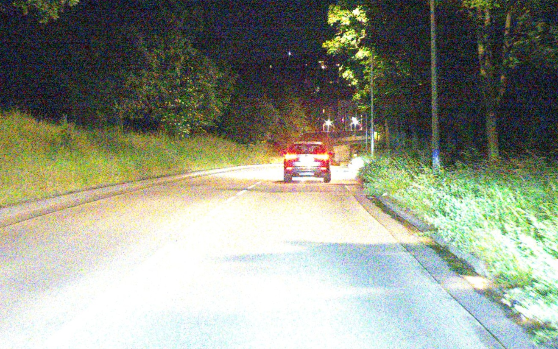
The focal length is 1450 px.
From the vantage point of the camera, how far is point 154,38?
59251 mm

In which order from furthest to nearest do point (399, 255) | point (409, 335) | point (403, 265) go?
point (399, 255) > point (403, 265) > point (409, 335)

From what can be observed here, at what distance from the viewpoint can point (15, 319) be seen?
478 inches

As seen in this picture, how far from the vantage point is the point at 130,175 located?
45.2m

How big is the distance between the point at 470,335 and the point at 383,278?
186 inches

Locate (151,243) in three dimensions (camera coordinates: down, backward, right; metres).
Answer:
(0.98, -20.90, -1.84)

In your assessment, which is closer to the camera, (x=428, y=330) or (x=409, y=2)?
(x=428, y=330)

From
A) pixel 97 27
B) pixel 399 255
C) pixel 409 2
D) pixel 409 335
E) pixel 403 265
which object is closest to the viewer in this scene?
pixel 409 335

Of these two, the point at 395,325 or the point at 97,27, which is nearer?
the point at 395,325

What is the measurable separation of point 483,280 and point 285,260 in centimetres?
304

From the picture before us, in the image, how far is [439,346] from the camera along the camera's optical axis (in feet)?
35.5

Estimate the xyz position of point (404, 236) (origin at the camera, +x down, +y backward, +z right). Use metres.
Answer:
(0.98, -23.04, 1.99)

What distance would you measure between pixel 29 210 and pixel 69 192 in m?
5.37

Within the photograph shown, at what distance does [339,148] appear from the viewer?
55.1 m

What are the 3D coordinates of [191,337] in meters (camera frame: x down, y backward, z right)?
(1.23, -11.10, -0.67)

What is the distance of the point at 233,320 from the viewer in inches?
476

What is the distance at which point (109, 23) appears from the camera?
194 feet

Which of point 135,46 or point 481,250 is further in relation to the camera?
point 135,46

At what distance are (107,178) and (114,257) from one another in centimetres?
2196

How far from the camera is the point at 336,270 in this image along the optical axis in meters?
16.9

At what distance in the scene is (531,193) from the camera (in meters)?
17.8

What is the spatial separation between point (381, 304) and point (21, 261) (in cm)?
564

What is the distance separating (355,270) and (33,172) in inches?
600
